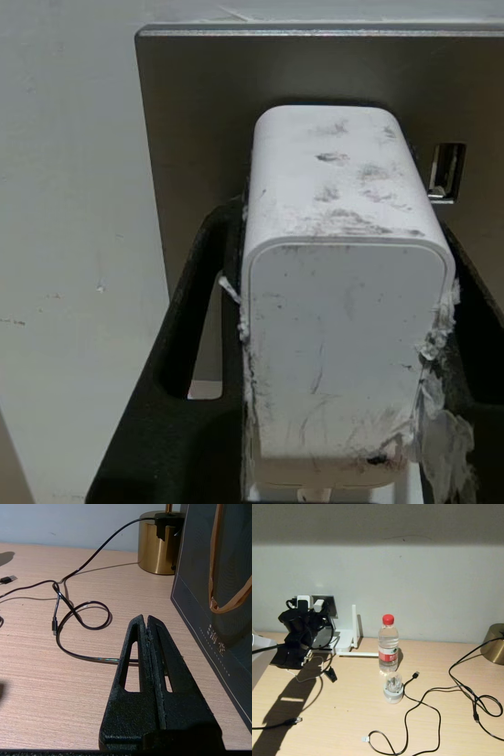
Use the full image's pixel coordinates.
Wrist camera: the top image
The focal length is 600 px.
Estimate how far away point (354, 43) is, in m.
0.112
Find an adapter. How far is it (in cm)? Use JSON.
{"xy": [344, 297], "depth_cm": 8.9}
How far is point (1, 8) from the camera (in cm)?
11.8
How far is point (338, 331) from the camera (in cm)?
9.2
